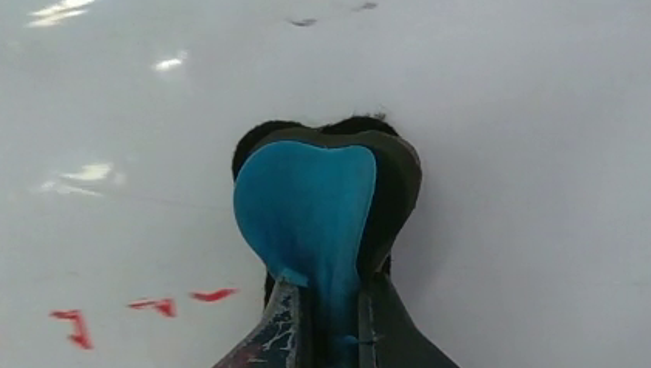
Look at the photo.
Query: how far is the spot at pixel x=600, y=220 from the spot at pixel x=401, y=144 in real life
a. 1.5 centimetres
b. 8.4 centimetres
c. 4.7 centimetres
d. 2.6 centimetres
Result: c.
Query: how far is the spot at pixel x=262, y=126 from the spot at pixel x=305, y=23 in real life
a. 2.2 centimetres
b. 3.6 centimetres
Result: a.
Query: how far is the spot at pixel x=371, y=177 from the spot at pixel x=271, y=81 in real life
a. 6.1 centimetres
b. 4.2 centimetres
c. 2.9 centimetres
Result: c.
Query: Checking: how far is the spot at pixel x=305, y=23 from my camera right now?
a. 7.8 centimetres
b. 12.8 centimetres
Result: b.
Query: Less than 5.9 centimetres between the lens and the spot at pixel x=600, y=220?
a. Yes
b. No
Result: b.
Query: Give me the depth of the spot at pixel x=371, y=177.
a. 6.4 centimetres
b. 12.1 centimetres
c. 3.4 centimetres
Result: b.
